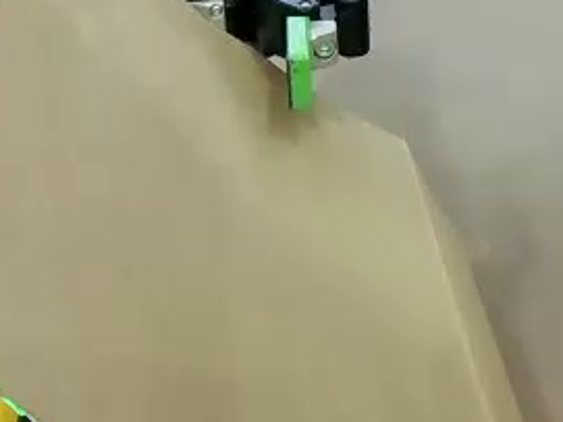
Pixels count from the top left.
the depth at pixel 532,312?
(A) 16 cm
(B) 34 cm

B

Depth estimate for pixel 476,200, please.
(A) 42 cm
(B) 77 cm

A

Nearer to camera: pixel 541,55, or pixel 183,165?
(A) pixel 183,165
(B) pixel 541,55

A

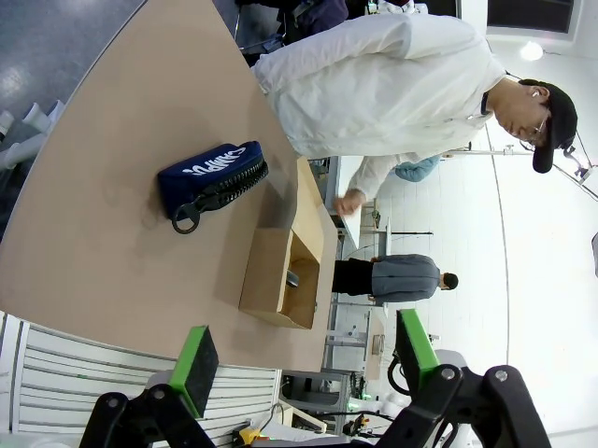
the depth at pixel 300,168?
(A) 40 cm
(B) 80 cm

B

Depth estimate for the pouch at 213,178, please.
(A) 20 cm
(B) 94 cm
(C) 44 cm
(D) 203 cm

C

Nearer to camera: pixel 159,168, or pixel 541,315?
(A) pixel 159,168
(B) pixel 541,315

A

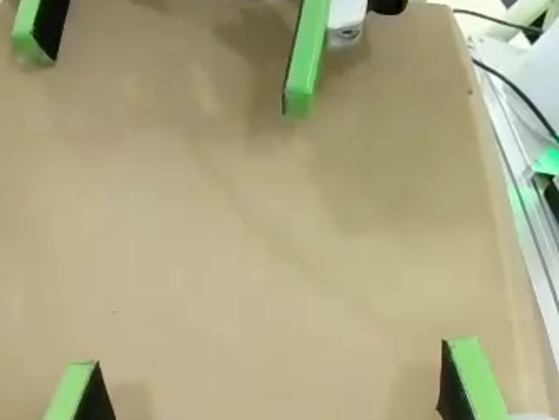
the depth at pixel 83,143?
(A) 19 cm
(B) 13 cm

A

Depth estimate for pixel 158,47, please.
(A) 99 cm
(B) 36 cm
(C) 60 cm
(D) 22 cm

D

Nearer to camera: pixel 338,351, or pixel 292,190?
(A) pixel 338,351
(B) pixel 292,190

A

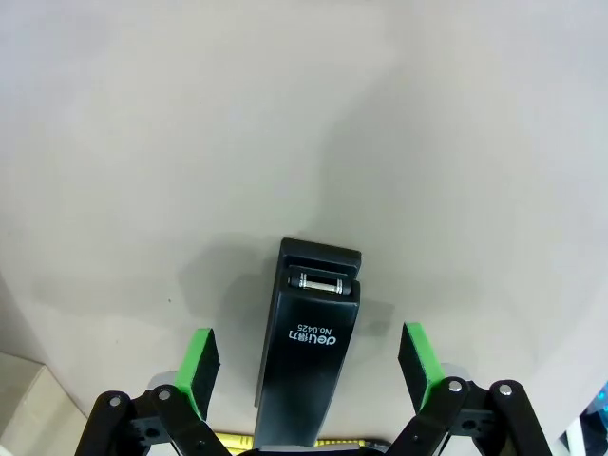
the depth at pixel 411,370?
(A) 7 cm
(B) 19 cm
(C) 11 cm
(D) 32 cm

C

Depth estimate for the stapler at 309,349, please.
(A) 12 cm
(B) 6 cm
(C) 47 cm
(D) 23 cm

A

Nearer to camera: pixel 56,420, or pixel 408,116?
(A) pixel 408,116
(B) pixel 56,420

A

